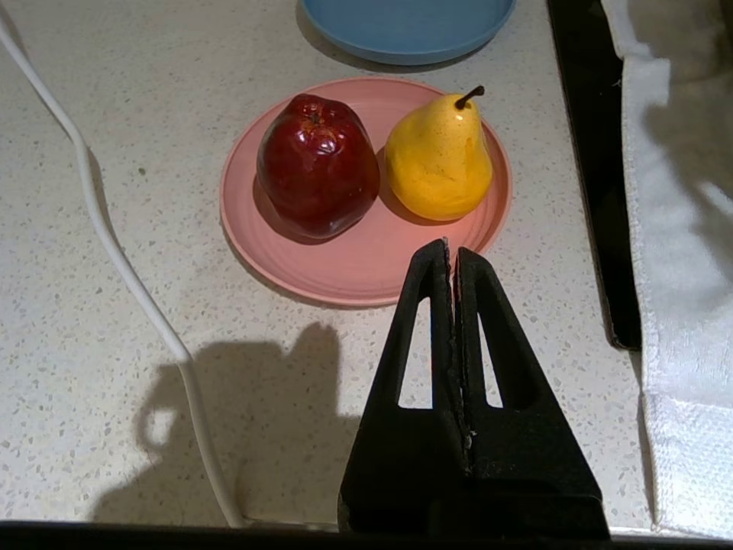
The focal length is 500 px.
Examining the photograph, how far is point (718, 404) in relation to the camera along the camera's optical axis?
0.266 m

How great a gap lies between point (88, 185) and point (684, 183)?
423 mm

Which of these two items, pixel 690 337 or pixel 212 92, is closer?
pixel 690 337

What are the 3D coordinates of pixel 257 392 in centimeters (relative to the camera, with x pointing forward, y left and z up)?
(28.4, 6.1, -6.6)

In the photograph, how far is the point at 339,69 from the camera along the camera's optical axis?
16.73 inches

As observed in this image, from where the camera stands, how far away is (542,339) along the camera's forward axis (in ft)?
0.976

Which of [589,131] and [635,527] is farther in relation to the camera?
[589,131]

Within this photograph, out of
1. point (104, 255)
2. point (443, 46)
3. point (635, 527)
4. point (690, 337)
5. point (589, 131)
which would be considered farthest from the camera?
point (443, 46)

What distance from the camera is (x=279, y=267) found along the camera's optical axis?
1.030ft

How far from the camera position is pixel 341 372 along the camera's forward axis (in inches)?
11.37

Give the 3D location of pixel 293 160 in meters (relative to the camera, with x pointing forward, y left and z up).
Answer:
(0.271, 0.039, 0.061)

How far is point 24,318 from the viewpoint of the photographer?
0.310 metres

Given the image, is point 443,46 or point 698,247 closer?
point 698,247

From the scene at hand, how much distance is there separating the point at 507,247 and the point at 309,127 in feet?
0.501

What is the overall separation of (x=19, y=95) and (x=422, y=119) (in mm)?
331

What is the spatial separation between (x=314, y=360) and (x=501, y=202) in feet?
0.532

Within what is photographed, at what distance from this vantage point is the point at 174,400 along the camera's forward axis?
282mm

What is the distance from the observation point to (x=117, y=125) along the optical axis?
39.0cm

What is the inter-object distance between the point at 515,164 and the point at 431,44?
0.147 meters

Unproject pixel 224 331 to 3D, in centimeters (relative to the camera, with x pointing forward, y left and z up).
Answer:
(30.3, 8.4, -3.4)

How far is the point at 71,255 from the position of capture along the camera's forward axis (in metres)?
0.332

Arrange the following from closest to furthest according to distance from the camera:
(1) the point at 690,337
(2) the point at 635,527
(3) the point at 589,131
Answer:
(2) the point at 635,527 → (1) the point at 690,337 → (3) the point at 589,131

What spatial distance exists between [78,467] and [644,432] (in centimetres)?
30.6
